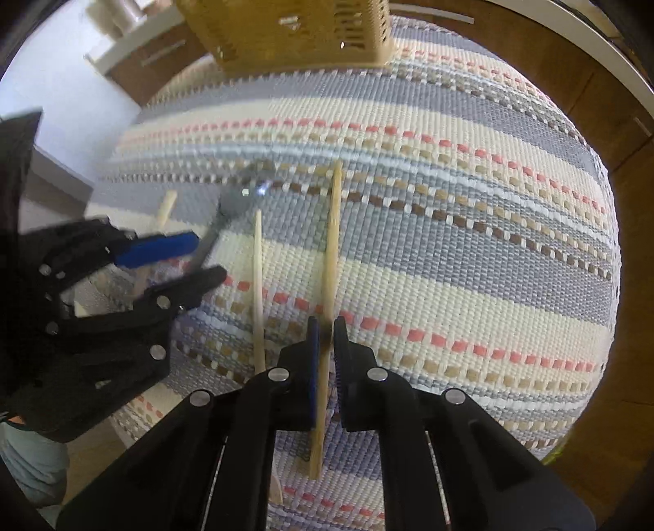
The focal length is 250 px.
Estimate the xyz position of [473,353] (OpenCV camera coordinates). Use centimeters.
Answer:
(8.2, 4.9, 11.6)

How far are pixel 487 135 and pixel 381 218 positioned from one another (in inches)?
4.35

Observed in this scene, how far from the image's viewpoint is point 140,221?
7.31 inches

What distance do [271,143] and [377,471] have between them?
23.4cm

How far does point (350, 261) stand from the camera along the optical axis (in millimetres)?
141

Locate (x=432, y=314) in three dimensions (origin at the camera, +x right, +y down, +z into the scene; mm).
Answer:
(57, 26, 126)

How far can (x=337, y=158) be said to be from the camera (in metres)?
0.156

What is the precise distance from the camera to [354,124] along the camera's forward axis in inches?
6.27

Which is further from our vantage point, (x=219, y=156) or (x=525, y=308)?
(x=219, y=156)

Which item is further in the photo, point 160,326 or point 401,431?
point 160,326

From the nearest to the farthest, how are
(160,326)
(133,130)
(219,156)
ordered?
(160,326) < (219,156) < (133,130)

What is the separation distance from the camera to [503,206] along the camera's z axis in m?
0.128

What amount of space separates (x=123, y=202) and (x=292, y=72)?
0.732 feet

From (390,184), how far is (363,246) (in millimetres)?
43

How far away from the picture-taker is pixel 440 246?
0.434ft

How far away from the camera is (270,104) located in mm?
181

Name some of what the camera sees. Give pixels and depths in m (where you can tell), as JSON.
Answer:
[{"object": "yellow basket", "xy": [294, 29]}, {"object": "striped mat", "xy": [469, 253], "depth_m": 0.128}]

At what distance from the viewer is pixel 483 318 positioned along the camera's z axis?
0.390 feet
